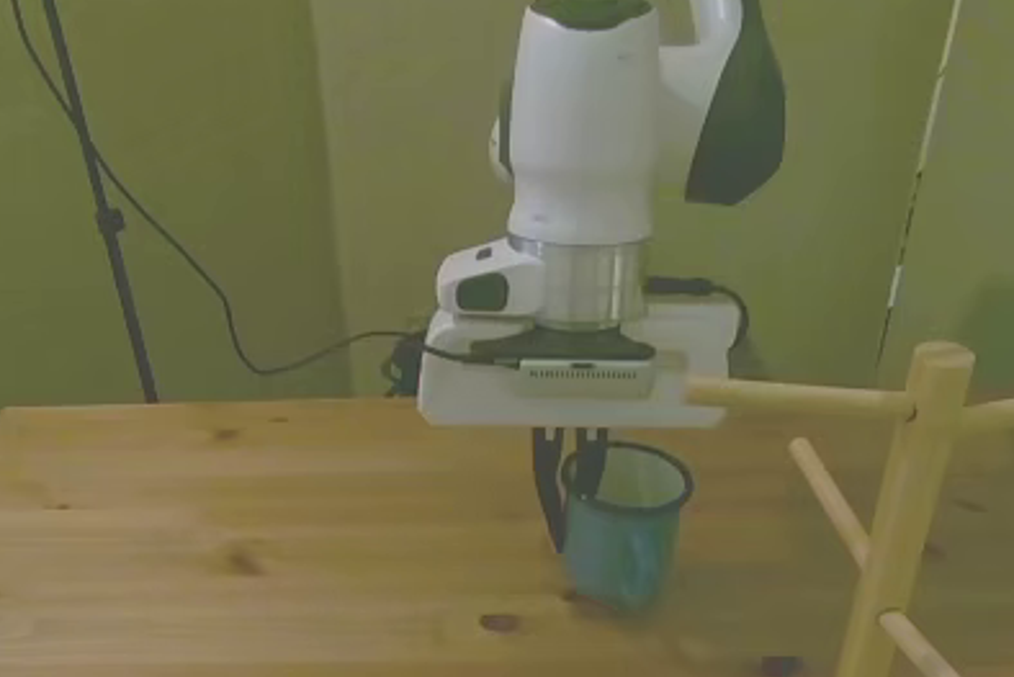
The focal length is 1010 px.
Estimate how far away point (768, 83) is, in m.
0.619
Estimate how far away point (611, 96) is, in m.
0.547
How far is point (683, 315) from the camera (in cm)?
62.4
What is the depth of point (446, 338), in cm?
62.9
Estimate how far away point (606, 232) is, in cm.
57.9
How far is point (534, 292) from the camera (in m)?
0.598
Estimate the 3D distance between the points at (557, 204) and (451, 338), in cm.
10.6
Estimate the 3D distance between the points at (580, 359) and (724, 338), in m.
0.090
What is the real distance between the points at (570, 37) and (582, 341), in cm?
17.2
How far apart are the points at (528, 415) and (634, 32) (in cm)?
23.4
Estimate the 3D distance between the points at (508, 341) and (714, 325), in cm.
12.7
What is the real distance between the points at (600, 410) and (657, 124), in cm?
17.7
